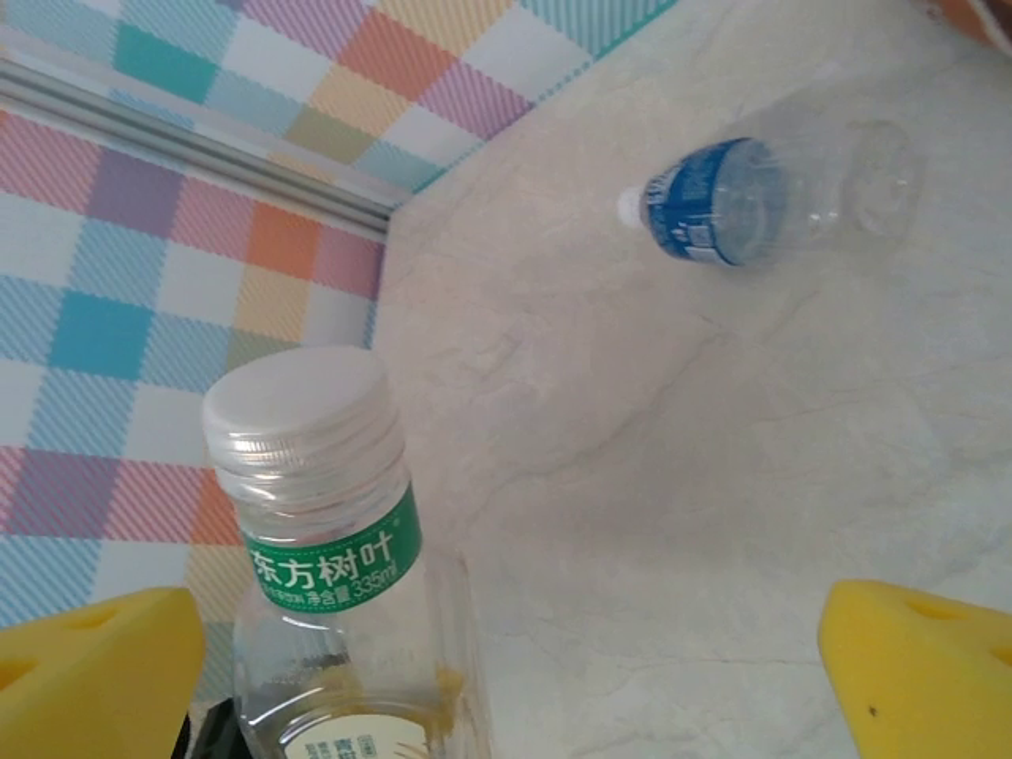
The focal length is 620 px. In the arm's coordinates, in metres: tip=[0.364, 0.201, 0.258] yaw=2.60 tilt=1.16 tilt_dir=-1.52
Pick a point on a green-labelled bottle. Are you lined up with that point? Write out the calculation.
Green-labelled bottle: pixel (317, 554)
Where the gripper would land if it went straight down: right of the image
Offset right in the image ≈ -0.053 m
Offset up in the image ≈ 0.014 m
Image right, in the arm's axes = (cos(yaw), sin(yaw)) = (cos(2.60), sin(2.60)) = (-0.857, 0.516)
Image up, in the arm's axes = (-sin(yaw), cos(yaw)) = (-0.516, -0.857)
Move = offset right × image right + offset up × image up = -0.053 × (-0.857, 0.516) + 0.014 × (-0.516, -0.857) = (0.038, -0.039) m
Goal = tip + move = (0.364, 0.201) + (0.038, -0.039) = (0.402, 0.162) m
Distance to move = √(0.038² + (-0.039)²) = 0.054 m
Lined up (within 0.02 m)? 0.054 ≥ 0.02, so no
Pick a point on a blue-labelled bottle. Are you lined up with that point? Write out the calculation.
Blue-labelled bottle: pixel (743, 198)
Where the gripper would land if it went straight down: right of the image
Offset right in the image ≈ -0.052 m
Offset up in the image ≈ 0.211 m
Image right, in the arm's axes = (cos(yaw), sin(yaw)) = (cos(2.60), sin(2.60)) = (-0.857, 0.516)
Image up, in the arm's axes = (-sin(yaw), cos(yaw)) = (-0.516, -0.857)
Move = offset right × image right + offset up × image up = -0.052 × (-0.857, 0.516) + 0.211 × (-0.516, -0.857) = (-0.064, -0.208) m
Goal = tip + move = (0.364, 0.201) + (-0.064, -0.208) = (0.300, -0.007) m
Distance to move = √((-0.064)² + (-0.208)²) = 0.218 m
Lined up (within 0.02 m)? 0.218 ≥ 0.02, so no
